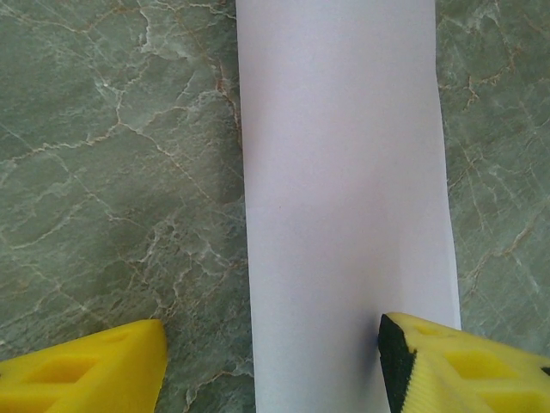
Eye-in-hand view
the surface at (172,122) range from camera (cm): 9.9
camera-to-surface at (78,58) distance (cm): 9.1
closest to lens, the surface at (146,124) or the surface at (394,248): surface at (146,124)
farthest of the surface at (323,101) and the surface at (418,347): surface at (323,101)
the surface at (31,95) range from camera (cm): 8.7
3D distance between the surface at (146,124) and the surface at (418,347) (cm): 8.9
